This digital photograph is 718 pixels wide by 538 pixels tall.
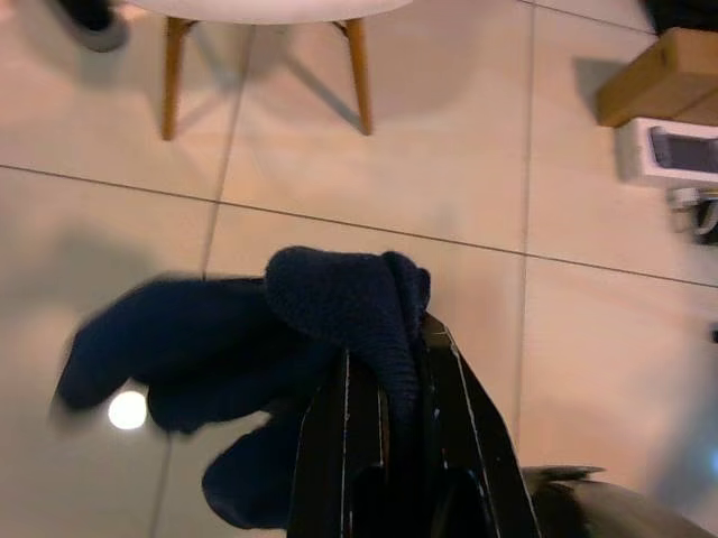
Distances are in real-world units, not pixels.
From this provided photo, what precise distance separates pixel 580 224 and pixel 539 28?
1.447ft

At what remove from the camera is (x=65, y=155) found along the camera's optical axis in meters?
0.819

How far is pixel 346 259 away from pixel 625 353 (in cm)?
96.6

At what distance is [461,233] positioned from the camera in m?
0.878

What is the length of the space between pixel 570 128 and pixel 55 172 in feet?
3.279

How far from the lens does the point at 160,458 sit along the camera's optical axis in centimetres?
72.1

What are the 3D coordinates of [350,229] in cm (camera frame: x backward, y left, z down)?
(-84.0, 2.4, -6.6)

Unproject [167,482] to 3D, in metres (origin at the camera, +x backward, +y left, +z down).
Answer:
(-0.715, 0.305, 0.338)

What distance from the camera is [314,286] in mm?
90

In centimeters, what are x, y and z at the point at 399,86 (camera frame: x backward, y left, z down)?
(-91.1, -7.1, -35.3)

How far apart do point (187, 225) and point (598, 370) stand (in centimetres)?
80.2

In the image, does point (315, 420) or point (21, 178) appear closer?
point (315, 420)

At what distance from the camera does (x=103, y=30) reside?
0.834 m

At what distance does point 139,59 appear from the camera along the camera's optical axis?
0.856 meters

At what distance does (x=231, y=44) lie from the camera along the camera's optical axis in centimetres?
87.7

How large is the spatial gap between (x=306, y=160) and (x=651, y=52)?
0.675m

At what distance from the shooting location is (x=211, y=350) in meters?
0.118

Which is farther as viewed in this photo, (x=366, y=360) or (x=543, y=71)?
(x=543, y=71)

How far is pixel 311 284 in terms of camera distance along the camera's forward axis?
0.091 m

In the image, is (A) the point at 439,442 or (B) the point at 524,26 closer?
(A) the point at 439,442

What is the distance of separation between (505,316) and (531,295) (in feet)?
0.229
